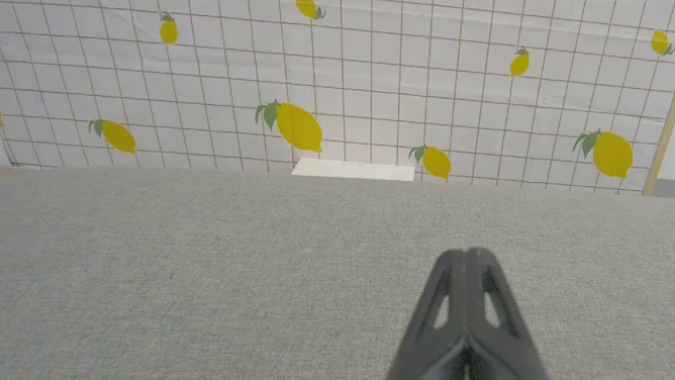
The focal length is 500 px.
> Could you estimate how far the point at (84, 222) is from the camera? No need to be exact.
I'd estimate 38 centimeters.
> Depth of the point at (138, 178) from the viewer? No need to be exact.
Roughly 44 centimeters from the viewpoint.
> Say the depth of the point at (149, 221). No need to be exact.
That's 37 centimeters.
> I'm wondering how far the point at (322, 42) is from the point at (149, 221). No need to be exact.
The distance is about 57 centimeters.
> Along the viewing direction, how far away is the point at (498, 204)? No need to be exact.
38 centimeters, roughly.
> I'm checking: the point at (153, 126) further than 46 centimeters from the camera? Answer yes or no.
Yes.
